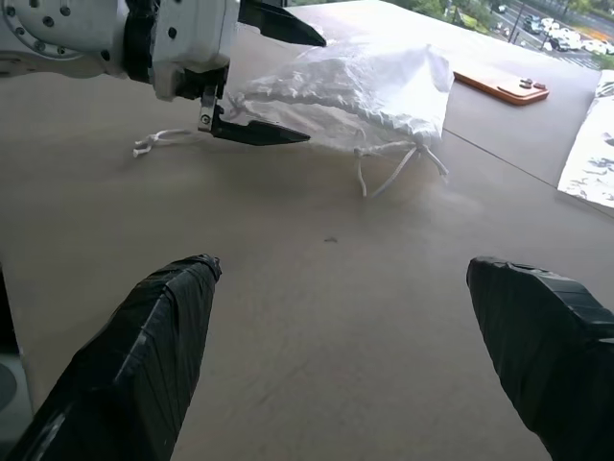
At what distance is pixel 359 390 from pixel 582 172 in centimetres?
31.5

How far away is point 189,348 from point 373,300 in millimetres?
163

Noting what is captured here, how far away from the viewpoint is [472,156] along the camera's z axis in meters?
0.36

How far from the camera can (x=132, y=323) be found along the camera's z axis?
64 mm

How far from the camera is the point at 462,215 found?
0.964 feet

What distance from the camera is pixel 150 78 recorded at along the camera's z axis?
0.26 meters

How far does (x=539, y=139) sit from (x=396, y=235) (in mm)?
248

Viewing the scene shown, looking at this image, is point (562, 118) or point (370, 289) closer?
point (370, 289)

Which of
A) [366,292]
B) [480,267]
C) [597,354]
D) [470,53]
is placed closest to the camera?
[597,354]

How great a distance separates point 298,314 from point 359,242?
7.6cm

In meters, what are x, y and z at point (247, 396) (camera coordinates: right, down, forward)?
(-0.022, 0.077, 0.173)

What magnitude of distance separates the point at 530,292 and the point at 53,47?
28.3cm

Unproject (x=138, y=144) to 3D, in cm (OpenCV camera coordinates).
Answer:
(-12.8, -6.8, 31.3)

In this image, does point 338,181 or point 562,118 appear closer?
point 338,181

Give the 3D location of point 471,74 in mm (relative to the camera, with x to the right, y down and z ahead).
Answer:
(243, -210, 519)

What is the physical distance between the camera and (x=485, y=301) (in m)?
0.09

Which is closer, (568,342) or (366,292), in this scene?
(568,342)

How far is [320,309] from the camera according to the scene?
21.6 cm

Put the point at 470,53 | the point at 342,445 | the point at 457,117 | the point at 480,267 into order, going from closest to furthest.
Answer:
the point at 480,267
the point at 342,445
the point at 457,117
the point at 470,53

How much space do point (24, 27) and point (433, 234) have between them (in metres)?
0.29

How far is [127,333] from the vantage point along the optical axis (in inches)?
2.43

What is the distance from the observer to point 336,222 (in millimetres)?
276

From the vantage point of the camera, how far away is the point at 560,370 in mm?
65
